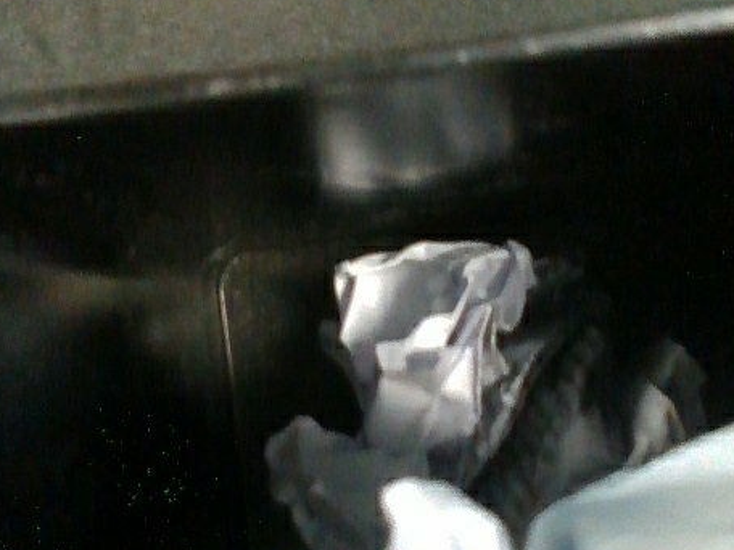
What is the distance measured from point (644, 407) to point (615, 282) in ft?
0.168

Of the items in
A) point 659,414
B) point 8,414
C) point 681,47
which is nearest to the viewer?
point 681,47

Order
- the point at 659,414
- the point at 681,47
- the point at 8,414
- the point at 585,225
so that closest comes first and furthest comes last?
the point at 681,47, the point at 8,414, the point at 659,414, the point at 585,225

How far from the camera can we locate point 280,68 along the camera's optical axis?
0.069m

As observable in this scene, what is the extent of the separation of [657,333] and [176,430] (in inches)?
3.65

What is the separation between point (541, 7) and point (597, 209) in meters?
0.044

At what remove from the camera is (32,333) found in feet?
0.346

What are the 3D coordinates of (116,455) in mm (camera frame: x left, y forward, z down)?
(32, 128, 23)

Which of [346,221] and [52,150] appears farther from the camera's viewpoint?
[346,221]

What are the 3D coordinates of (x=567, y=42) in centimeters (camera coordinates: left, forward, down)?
(-1.4, 6.8, -1.6)

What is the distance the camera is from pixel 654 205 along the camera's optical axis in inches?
7.37

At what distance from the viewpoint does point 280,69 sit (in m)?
0.069

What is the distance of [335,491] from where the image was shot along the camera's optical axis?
0.467ft

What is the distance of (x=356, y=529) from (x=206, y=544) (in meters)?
0.040

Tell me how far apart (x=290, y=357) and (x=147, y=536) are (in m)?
0.064

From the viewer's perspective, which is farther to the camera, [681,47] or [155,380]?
[155,380]

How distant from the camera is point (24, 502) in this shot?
9.9 centimetres

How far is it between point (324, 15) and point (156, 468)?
101 mm

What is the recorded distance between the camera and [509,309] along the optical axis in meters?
0.150

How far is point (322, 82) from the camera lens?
0.225 ft

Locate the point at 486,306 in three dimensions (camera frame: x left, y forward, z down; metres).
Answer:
(-0.018, 0.150, 0.005)

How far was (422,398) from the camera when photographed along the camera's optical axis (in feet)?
0.467

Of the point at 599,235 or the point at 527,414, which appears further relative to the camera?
the point at 599,235
